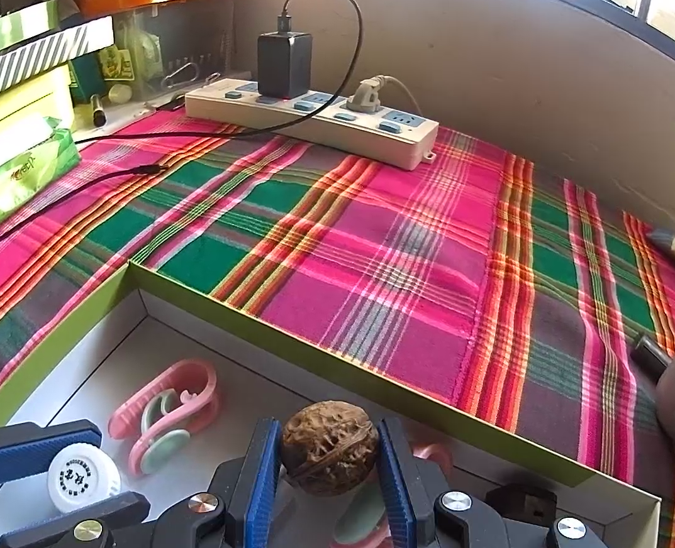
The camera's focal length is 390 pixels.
What's the camera depth reading for the spot at column 57, row 218?
0.230 metres.
What's the camera depth reading for the spot at column 60, row 163?
0.265 metres.
What's the camera depth reading for the spot at column 475, row 219?
0.267 metres.
What's the camera depth reading for the spot at column 443, row 498?
0.072 metres.
